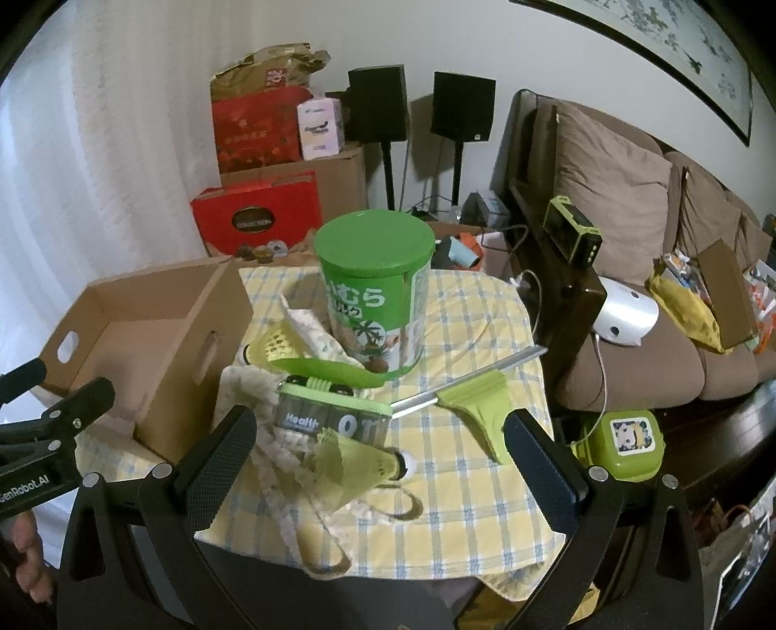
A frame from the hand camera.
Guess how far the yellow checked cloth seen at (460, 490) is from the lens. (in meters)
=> 0.224 meters
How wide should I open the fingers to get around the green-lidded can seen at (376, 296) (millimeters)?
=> 87 millimeters
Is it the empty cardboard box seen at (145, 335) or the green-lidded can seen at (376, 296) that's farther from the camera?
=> the empty cardboard box
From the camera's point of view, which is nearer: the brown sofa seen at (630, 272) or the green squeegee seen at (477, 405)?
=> the green squeegee
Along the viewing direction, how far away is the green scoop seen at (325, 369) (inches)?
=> 10.7 inches
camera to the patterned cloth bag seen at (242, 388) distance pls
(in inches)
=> 10.9 inches
